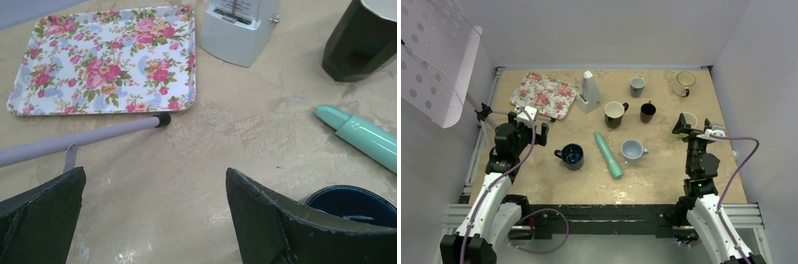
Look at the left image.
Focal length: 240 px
Prompt: Find the left/right offset of the floral tray at <107, 60> relative to the tips of the gripper.
Response: Just about 0.094 m left.

